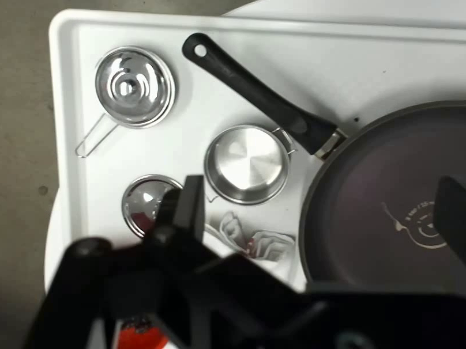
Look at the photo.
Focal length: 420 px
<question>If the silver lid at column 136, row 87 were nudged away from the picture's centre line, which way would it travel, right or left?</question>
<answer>Left</answer>
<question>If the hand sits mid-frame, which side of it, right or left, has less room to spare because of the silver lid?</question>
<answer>Left</answer>
